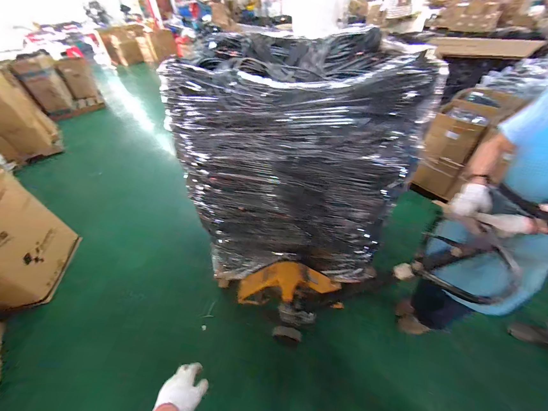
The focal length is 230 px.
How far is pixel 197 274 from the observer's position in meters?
1.807

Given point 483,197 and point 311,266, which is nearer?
point 483,197

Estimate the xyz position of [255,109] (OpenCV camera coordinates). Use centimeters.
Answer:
(-7.3, -37.1, 89.2)

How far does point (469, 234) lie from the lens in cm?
84.5

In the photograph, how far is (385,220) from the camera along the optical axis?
1230 millimetres

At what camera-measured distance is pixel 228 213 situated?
127.5cm

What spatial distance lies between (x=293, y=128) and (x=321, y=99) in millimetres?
157

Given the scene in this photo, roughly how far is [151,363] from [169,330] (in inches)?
7.95

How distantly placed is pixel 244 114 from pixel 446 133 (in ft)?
5.670

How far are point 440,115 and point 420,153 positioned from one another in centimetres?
30.7

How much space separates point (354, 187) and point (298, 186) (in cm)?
26.5

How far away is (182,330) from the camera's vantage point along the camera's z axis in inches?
60.80

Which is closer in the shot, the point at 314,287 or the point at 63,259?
the point at 314,287

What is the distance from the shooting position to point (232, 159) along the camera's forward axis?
1.018 m

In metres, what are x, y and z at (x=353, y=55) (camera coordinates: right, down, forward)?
(0.404, -0.759, 1.172)

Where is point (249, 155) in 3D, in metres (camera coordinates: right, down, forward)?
(-0.107, -0.222, 1.022)

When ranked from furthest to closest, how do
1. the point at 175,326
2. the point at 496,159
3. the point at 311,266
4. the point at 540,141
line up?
the point at 175,326
the point at 311,266
the point at 496,159
the point at 540,141

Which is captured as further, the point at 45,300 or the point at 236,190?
the point at 45,300

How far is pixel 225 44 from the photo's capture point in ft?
4.578

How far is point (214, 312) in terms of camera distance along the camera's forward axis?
159.9 cm

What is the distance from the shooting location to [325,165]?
107.0cm

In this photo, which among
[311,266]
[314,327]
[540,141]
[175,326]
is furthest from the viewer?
[175,326]

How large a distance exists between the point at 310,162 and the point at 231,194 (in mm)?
404
